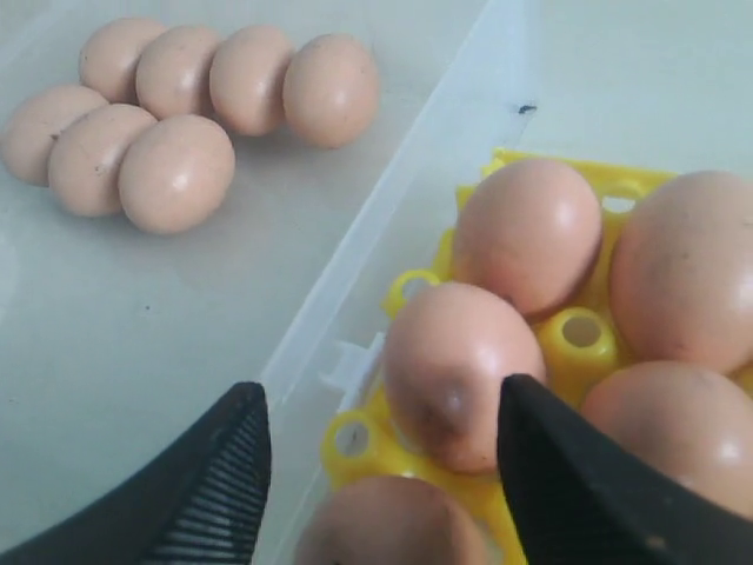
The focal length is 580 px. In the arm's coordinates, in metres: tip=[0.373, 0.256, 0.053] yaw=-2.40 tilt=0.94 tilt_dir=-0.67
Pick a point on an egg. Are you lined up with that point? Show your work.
Egg: at (458, 371)
Spot straight below the gripper: (405, 463)
Offset right in the image ≈ 0.016 m
Offset up in the image ≈ 0.016 m
Image right, in the arm's axes = (cos(yaw), sin(yaw)) = (cos(-2.40), sin(-2.40)) = (-0.737, -0.675)
Image up, in the arm's axes = (-sin(yaw), cos(yaw)) = (0.675, -0.737)
Move = offset right × image right + offset up × image up = 0.016 × (-0.737, -0.675) + 0.016 × (0.675, -0.737) = (-0.001, -0.023) m
New position = tip + move = (0.373, 0.256) + (-0.001, -0.023) = (0.372, 0.233) m
Length of the move = √((-0.001)² + (-0.023)²) = 0.023 m
Lined up (within 0.02 m)? 0.023 ≥ 0.02, so no
